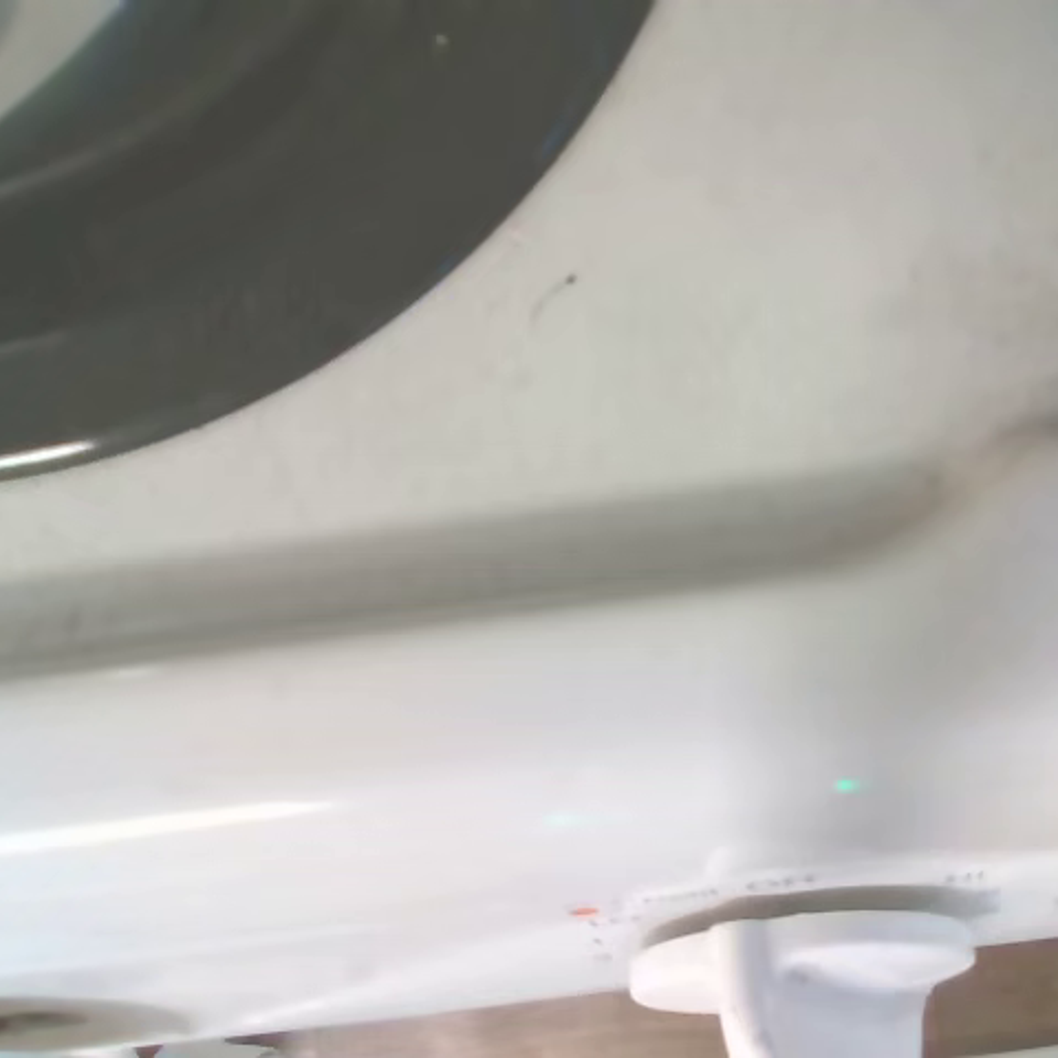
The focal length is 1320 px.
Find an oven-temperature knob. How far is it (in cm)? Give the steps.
Pixel: (838, 981)
Endpoints: (631, 984), (935, 984)
Size in pixels = 935 - 631 = 304 px
Real size ≈ 4.4 cm
Depth = focal length × real size / size in pixels = 1320 × 4.4 / 304 = 19.1 cm
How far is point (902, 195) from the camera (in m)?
0.145
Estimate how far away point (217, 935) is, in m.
0.162
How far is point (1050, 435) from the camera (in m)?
0.138
